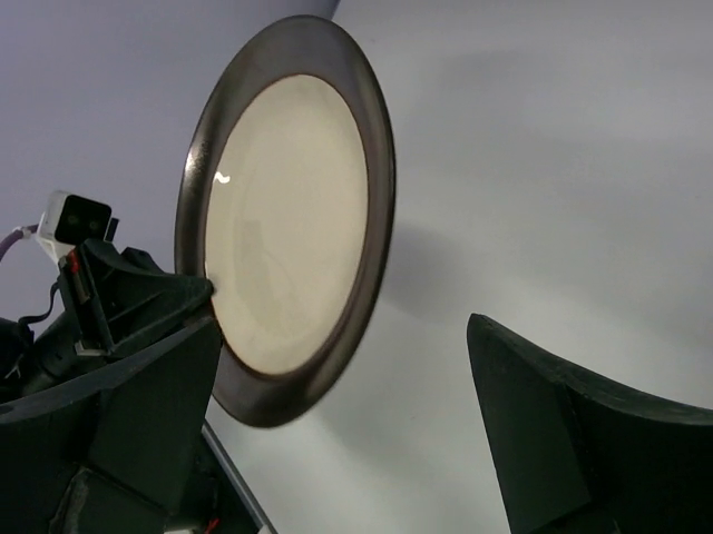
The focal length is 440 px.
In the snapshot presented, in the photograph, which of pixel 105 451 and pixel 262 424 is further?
pixel 262 424

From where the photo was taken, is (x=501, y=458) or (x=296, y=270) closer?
(x=501, y=458)

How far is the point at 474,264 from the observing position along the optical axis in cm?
37.8

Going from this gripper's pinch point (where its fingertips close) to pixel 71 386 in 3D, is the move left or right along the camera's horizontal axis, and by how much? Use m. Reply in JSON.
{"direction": "left", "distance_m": 0.054}

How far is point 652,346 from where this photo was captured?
0.270 metres

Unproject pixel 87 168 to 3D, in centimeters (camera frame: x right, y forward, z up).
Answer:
(-36.3, 58.3, 13.6)

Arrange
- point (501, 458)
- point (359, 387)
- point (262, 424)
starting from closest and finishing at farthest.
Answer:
1. point (501, 458)
2. point (262, 424)
3. point (359, 387)

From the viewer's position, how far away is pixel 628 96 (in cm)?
32.6

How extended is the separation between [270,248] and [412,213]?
216mm

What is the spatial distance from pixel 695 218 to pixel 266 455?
17.95 inches

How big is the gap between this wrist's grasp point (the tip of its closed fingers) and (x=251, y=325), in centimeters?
13.1

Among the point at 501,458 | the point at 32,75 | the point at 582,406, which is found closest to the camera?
the point at 582,406

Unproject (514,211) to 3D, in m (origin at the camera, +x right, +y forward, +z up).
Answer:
(0.129, 0.366, 0.049)

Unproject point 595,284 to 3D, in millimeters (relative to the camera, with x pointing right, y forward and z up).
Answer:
(165, 304, -10)

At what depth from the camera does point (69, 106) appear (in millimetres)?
550

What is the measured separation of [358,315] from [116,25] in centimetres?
58.3

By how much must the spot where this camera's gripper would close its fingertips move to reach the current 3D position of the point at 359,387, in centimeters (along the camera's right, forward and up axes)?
(0.6, 28.0, -9.5)

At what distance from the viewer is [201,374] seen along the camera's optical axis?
130 mm

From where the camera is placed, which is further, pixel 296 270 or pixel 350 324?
pixel 296 270

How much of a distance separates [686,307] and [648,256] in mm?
40

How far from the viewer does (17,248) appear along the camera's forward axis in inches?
22.37

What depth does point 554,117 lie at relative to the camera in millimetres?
365

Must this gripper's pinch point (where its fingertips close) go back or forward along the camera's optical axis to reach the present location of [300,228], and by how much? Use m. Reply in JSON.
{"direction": "forward", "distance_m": 0.094}

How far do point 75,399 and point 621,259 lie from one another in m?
0.319

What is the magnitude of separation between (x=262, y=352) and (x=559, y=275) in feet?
0.723

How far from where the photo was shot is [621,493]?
0.063 m

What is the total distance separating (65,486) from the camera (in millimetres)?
71
